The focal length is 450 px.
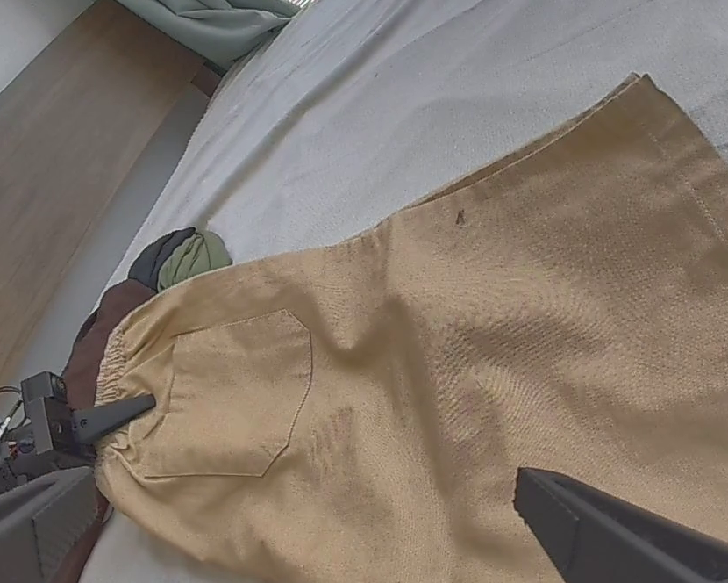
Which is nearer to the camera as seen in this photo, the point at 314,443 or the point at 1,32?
the point at 314,443

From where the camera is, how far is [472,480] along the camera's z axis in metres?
0.195

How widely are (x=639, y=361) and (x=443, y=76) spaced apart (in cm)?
31.6

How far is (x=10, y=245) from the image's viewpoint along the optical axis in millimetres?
805

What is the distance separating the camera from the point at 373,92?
0.478 m

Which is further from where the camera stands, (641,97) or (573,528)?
(641,97)

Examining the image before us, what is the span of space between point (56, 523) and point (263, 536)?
0.177 metres

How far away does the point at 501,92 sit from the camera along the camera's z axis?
1.055 ft

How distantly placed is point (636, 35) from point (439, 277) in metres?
0.206

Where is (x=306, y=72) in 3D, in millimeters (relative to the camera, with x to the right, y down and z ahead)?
(-91, -366, 706)

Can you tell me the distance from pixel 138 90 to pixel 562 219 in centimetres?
126.4

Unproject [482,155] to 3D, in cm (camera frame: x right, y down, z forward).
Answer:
(8.3, -9.2, 30.3)

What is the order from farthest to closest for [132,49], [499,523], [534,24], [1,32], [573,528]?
[132,49], [1,32], [534,24], [499,523], [573,528]

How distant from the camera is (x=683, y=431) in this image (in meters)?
0.149

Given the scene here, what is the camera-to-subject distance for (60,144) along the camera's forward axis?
92.2 centimetres

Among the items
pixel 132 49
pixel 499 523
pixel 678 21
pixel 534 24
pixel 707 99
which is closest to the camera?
pixel 499 523

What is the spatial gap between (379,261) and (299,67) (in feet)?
1.997

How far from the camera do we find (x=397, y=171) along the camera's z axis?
368 mm

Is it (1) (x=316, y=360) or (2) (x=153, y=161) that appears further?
(2) (x=153, y=161)

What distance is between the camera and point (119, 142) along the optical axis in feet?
3.416

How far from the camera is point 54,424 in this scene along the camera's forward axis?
312mm

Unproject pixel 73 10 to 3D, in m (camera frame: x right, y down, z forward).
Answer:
(-0.834, -0.813, 1.004)

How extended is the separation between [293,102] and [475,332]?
0.559 metres
